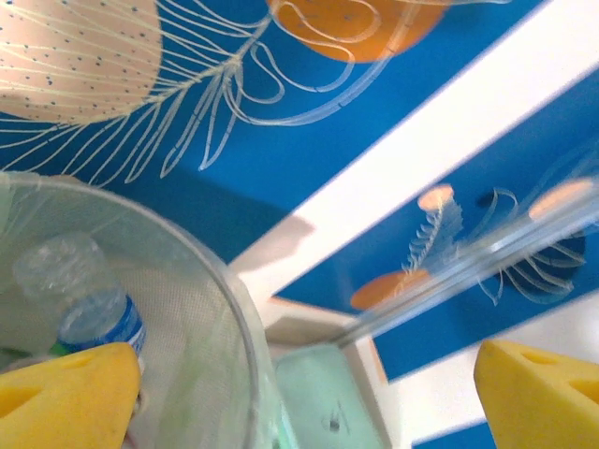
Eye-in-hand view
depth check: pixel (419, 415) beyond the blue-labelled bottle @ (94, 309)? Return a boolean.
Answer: true
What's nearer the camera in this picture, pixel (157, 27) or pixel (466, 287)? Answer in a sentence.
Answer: That's pixel (157, 27).
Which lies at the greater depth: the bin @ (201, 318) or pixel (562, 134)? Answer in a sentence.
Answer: Pixel (562, 134), it's more distant.
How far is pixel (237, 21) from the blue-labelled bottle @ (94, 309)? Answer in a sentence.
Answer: I get 25 cm.
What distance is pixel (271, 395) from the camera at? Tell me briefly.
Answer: Approximately 29 cm.
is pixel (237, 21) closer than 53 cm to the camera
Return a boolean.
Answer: true
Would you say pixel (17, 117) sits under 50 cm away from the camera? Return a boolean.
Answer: true
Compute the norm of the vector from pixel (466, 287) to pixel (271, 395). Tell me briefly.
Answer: Roughly 52 cm.
